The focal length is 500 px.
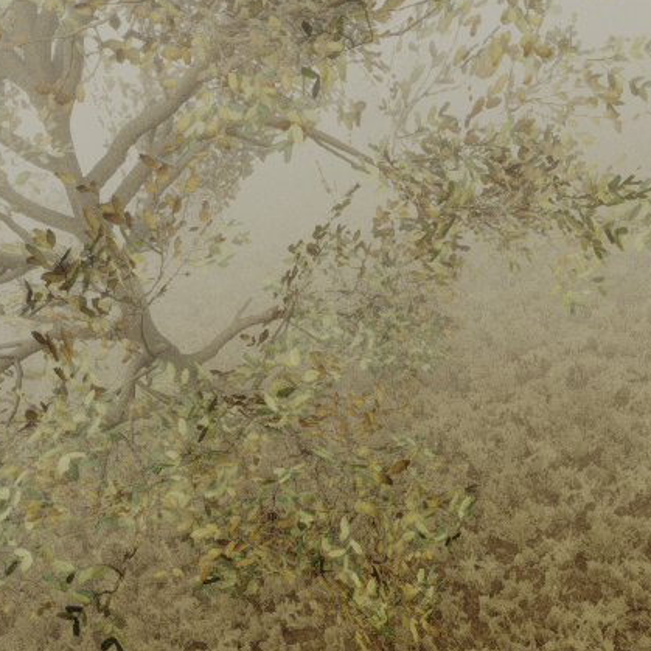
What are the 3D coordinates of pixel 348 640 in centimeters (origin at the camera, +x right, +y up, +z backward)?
(31, -424, -613)

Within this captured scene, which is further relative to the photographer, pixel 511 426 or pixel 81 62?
pixel 511 426

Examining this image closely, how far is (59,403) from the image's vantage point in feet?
13.4

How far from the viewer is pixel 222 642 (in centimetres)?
612

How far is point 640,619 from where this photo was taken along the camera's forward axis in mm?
5431

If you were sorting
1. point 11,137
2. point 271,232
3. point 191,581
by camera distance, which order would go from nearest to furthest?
point 11,137, point 191,581, point 271,232

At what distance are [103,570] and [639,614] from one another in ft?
20.0

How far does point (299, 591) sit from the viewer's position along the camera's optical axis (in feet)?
22.1

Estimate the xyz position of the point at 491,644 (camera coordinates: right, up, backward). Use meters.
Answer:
(2.08, -4.00, -5.64)

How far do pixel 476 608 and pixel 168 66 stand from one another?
263 inches

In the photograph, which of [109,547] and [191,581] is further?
[109,547]

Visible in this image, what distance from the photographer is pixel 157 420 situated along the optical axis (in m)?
4.46

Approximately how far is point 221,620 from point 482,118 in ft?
93.4

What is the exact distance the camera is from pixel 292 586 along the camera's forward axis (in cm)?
689

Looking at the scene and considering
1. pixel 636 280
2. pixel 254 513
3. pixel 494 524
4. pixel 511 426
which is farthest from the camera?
pixel 636 280

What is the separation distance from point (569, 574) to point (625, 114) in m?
23.1

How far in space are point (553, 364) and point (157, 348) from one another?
724 centimetres

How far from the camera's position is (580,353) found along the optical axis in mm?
9851

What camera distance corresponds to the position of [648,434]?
25.2 feet

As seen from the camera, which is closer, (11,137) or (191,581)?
(11,137)

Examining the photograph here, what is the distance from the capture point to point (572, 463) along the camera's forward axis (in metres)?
7.66

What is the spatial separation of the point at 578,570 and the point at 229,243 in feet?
58.9

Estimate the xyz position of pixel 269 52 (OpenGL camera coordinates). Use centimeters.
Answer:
(-41, 205, -417)
